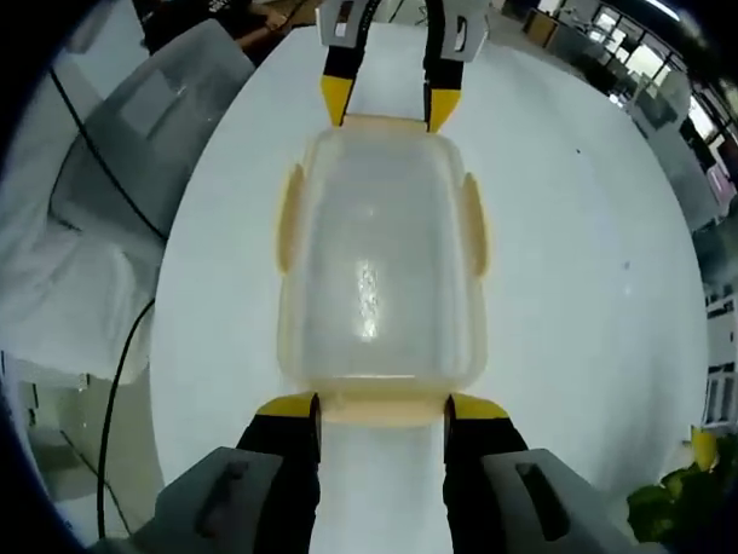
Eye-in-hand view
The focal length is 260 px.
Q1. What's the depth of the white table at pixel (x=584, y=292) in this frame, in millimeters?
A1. 214 mm

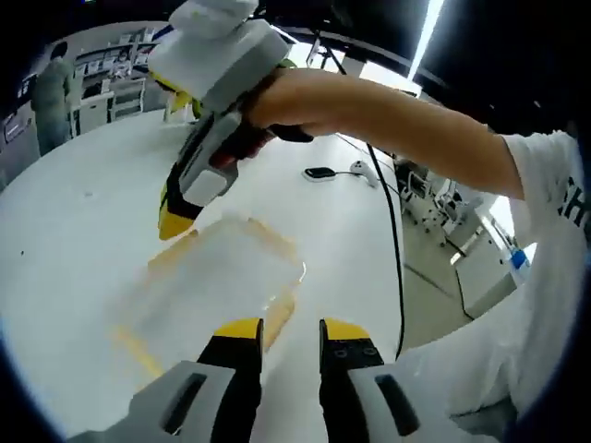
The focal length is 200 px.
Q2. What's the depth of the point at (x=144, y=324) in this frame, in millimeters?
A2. 150 mm

